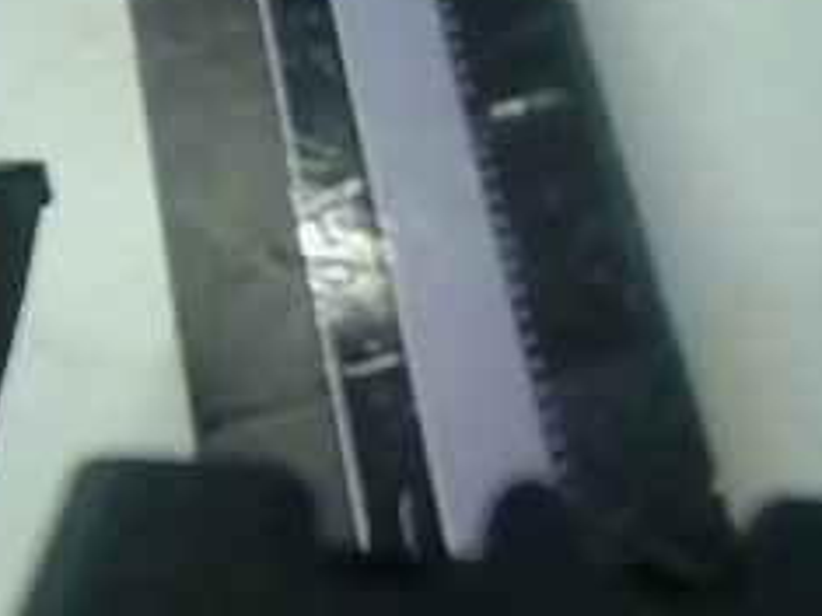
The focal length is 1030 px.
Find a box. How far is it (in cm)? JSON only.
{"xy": [421, 316], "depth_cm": 11.6}
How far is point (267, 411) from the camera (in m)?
0.115
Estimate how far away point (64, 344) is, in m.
0.147
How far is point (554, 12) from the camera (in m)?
0.125
